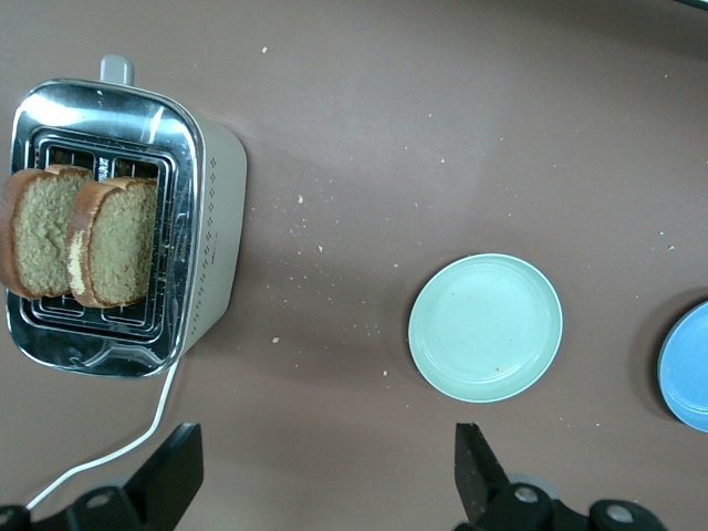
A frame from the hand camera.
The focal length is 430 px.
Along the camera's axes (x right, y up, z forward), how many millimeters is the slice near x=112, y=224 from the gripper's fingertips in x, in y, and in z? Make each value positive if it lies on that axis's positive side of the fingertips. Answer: -178, 98, 162
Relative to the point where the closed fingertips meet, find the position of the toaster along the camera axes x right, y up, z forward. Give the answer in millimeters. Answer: -189, 176, 173
